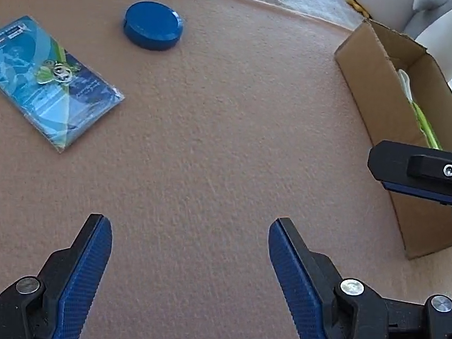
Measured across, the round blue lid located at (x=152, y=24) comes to 5cm.
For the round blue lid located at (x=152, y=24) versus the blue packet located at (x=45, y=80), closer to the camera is the blue packet.
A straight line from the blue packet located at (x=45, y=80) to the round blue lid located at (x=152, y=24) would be 10cm long.
